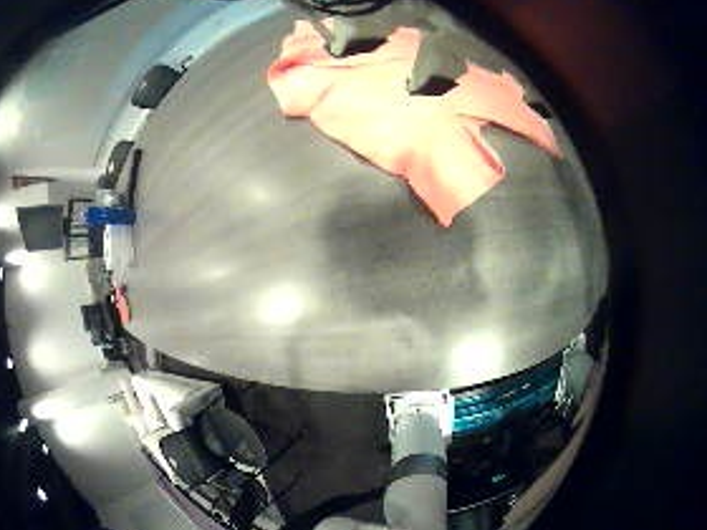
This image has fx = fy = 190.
pixel column 170, row 175 distance to camera: 14.5 inches
depth reading for pixel column 215, row 218: 12.7 inches
pixel column 114, row 200/pixel column 395, row 243 closer to camera: pixel column 395, row 243
camera depth of pixel column 241, row 357: 11.8 inches
sensor-to-pixel column 256, row 170 distance: 12.0 inches
pixel column 253, row 170 depth value: 12.1 inches
Euclidean distance pixel column 114, row 200 to pixel column 241, row 357: 35.5 inches
